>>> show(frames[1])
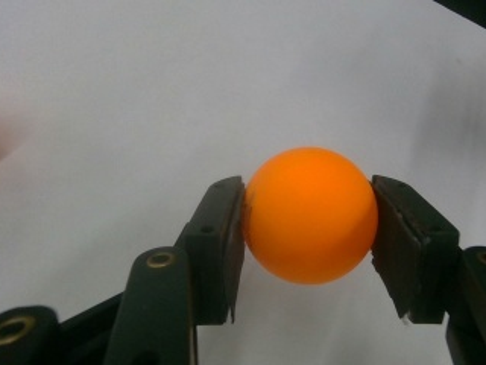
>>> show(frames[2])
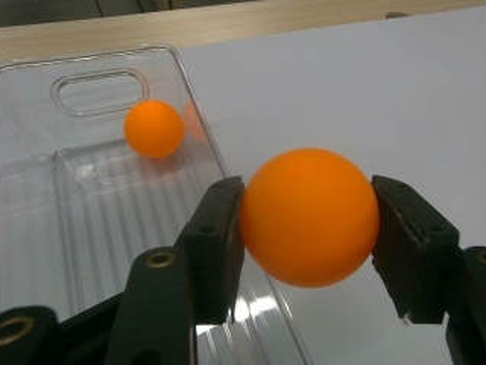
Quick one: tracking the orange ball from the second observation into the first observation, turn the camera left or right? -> Right.
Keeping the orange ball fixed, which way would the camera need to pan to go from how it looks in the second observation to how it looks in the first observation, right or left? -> Left.
